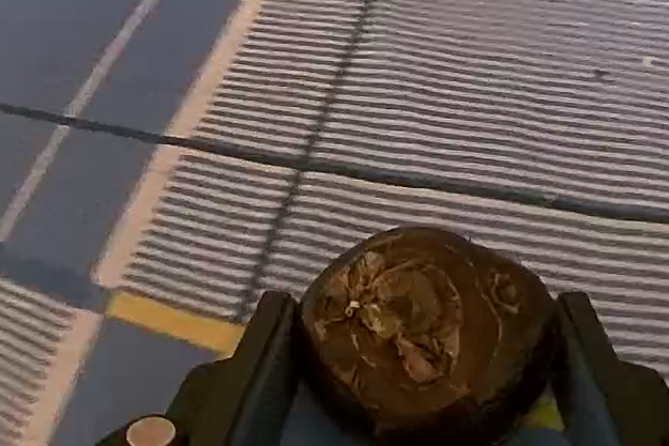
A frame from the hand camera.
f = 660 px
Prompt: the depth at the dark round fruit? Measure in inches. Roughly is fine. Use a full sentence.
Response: Along the camera's viewing axis, the dark round fruit is 4 inches out.

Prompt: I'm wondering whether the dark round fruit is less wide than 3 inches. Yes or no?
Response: yes

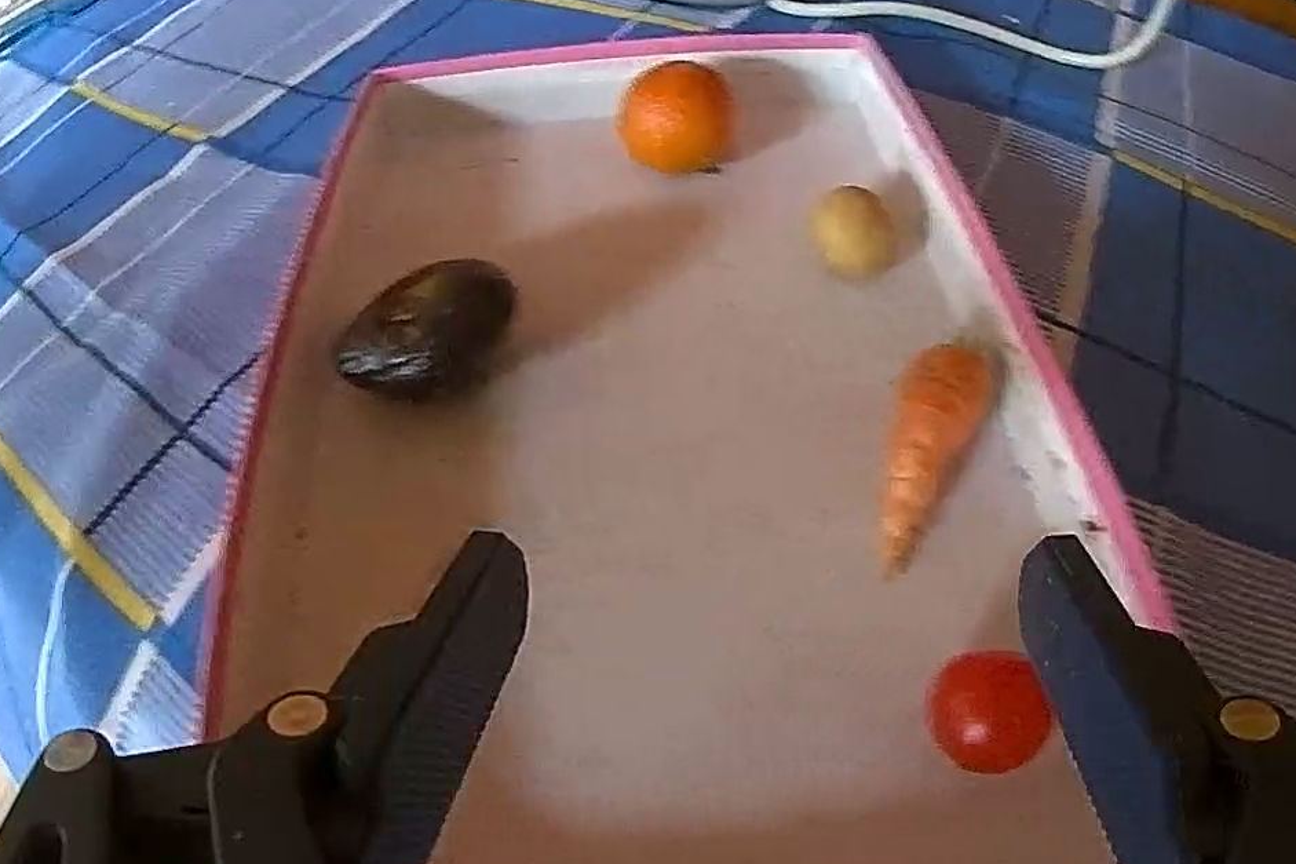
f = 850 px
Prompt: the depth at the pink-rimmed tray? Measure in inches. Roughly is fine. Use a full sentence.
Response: Along the camera's viewing axis, the pink-rimmed tray is 8 inches out.

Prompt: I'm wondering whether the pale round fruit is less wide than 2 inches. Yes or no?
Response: yes

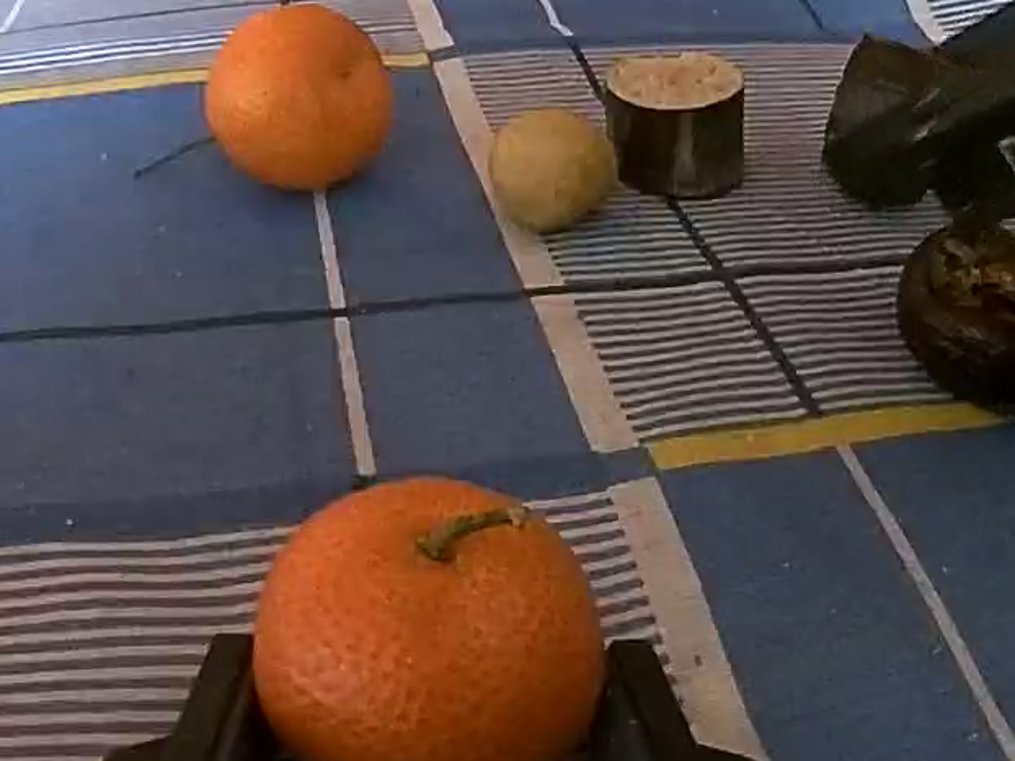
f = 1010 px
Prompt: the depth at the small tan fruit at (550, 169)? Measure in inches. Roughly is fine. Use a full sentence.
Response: Along the camera's viewing axis, the small tan fruit at (550, 169) is 8 inches out.

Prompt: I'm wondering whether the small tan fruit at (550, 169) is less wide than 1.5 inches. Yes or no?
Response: yes

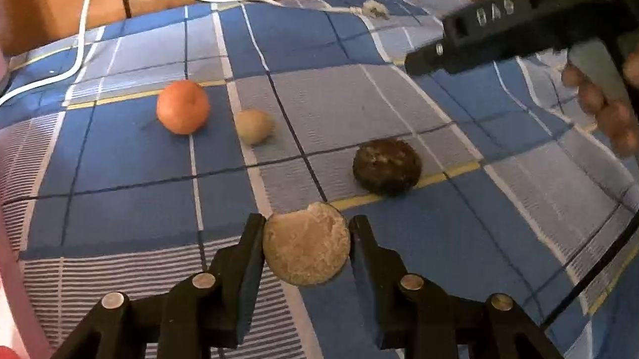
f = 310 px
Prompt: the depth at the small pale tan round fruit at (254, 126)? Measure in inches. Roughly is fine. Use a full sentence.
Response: Along the camera's viewing axis, the small pale tan round fruit at (254, 126) is 8 inches out.

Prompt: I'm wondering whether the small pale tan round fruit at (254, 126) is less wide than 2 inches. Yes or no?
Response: yes

